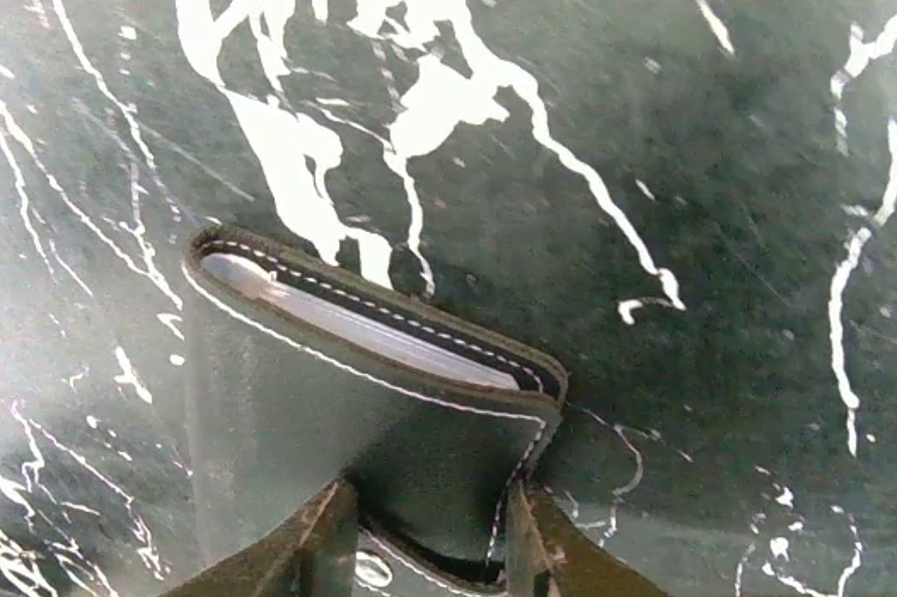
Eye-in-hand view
Query: Determine how far the end effector tips are from the card holder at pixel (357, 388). Give it in centimeters. Number only.
Result: 2.8
